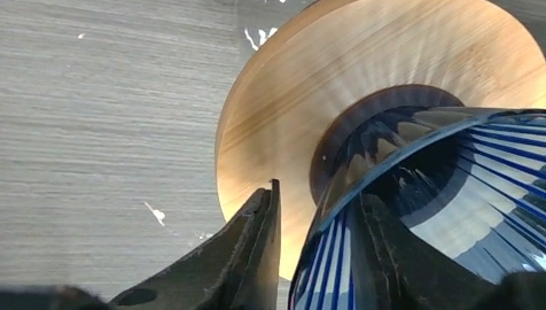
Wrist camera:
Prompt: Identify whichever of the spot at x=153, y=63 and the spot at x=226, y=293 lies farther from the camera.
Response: The spot at x=153, y=63 is deeper.

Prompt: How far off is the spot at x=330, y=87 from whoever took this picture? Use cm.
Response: Depth: 14.1 cm.

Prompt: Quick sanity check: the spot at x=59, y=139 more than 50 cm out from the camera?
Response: no

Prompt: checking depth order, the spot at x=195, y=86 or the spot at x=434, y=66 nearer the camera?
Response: Should be the spot at x=434, y=66.

